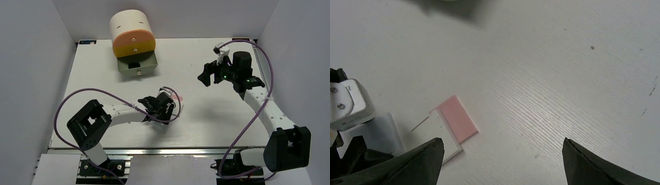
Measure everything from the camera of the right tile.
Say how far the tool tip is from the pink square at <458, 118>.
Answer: 22.0cm
